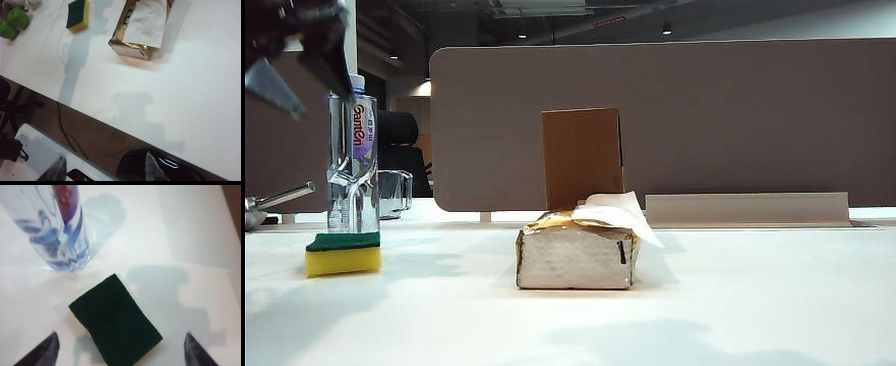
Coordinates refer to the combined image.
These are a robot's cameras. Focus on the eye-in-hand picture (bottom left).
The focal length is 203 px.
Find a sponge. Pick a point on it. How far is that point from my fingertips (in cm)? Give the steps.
Where the fingertips would meet: pixel (121, 340), depth: about 9.5 cm
Sponge: pixel (115, 320), depth: about 24.7 cm
Ahead = object depth - fingertip depth = 24.7 - 9.5 = 15.2 cm
Right of the fingertips: about -2.1 cm
Down from the fingertips: about 3.7 cm
Distance = sqrt(ahead^2 + right^2 + down^2) = sqrt(15.2^2 + (-2.1)^2 + 3.7^2) = 15.8 cm
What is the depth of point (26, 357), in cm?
7.8
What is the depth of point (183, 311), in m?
0.291
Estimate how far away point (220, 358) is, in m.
0.276
